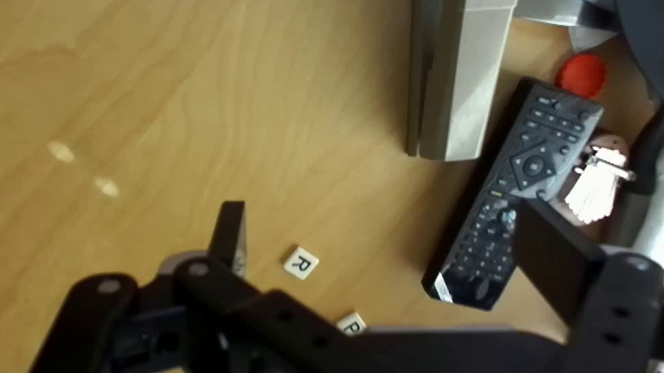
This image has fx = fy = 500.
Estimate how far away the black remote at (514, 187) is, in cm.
33.5
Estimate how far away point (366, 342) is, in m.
0.08
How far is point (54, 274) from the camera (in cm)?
33.6
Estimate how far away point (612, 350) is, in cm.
8.0
